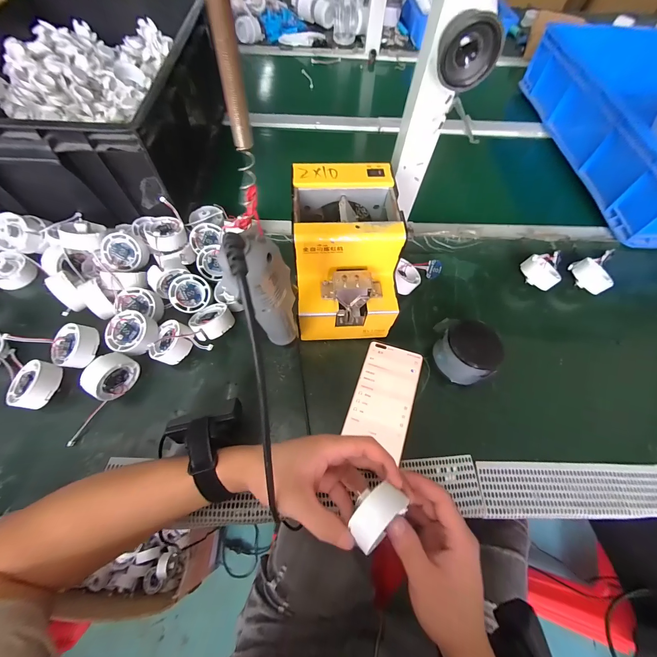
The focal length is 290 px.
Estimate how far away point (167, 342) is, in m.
0.36
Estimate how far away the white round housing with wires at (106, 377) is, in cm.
35.4
